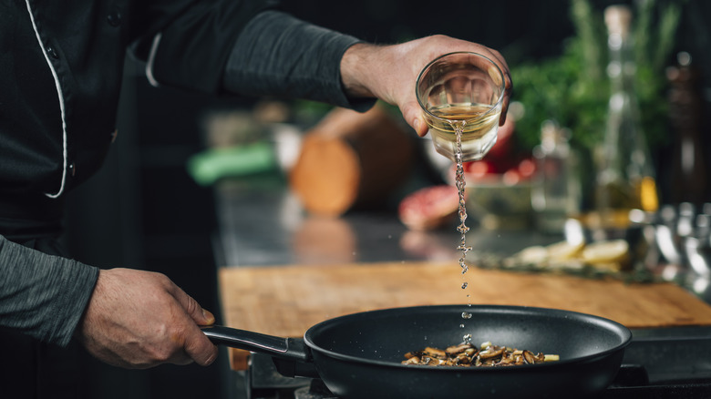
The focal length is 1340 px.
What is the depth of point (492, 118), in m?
1.138
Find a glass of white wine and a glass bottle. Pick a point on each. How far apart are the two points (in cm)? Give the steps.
Glass of white wine: at (461, 103), depth ≈ 115.9 cm
Glass bottle: at (623, 137), depth ≈ 173.4 cm
Difference in the image plane ≈ 25.5 cm
Depth difference = 173.4 − 115.9 = 57.5 cm
Total distance = √(difference in the image plane² + depth difference²) = √(25.5² + 57.5²) = 62.9 cm
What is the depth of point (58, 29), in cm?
126.1
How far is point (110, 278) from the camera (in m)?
1.065
